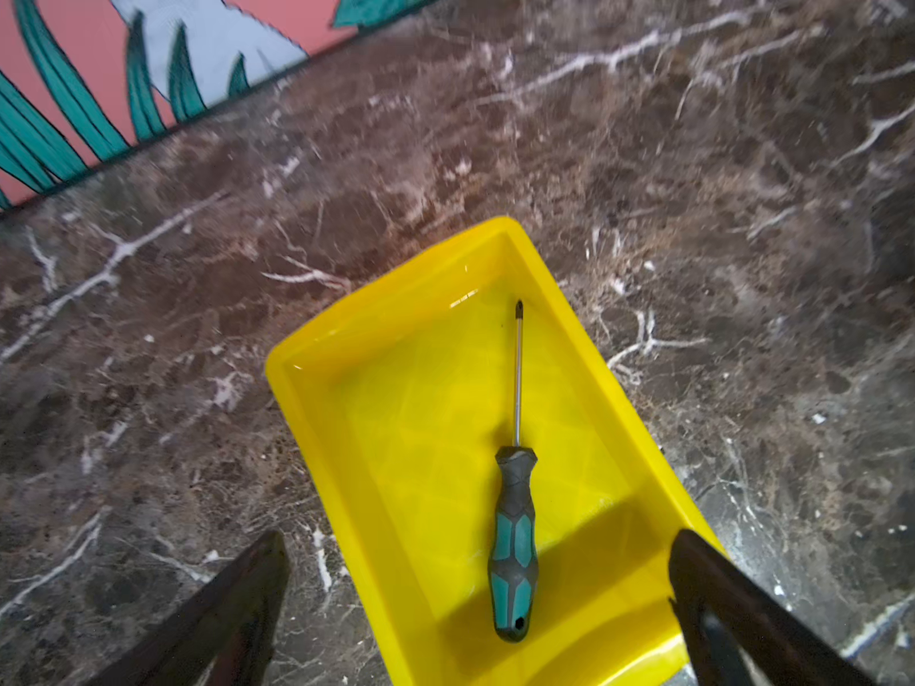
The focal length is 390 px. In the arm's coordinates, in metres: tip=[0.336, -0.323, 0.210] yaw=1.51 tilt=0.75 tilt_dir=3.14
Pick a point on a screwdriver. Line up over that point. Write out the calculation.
Screwdriver: at (516, 475)
Going straight down, the gripper lands at: (488, 488)
Offset right in the image ≈ 0.019 m
Offset up in the image ≈ 0.009 m
Image right, in the arm's axes = (cos(yaw), sin(yaw)) = (cos(1.51), sin(1.51)) = (0.061, 0.998)
Image up, in the arm's axes = (-sin(yaw), cos(yaw)) = (-0.998, 0.061)
Move = offset right × image right + offset up × image up = 0.019 × (0.061, 0.998) + 0.009 × (-0.998, 0.061) = (-0.008, 0.020) m
New position = tip + move = (0.336, -0.323) + (-0.008, 0.020) = (0.328, -0.303) m
Length of the move = √((-0.008)² + 0.020²) = 0.022 m
Lined up already (within 0.02 m)? 0.022 ≥ 0.02, so no
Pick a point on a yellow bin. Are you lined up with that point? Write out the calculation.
Yellow bin: at (390, 293)
Going straight down, the gripper lands at: (488, 488)
Offset right in the image ≈ -0.059 m
Offset up in the image ≈ 0.113 m
Image right, in the arm's axes = (cos(yaw), sin(yaw)) = (cos(1.51), sin(1.51)) = (0.061, 0.998)
Image up, in the arm's axes = (-sin(yaw), cos(yaw)) = (-0.998, 0.061)
Move = offset right × image right + offset up × image up = -0.059 × (0.061, 0.998) + 0.113 × (-0.998, 0.061) = (-0.116, -0.052) m
New position = tip + move = (0.336, -0.323) + (-0.116, -0.052) = (0.220, -0.375) m
Length of the move = √((-0.116)² + (-0.052)²) = 0.127 m
Lined up (within 0.02 m)? 0.127 ≥ 0.02, so no
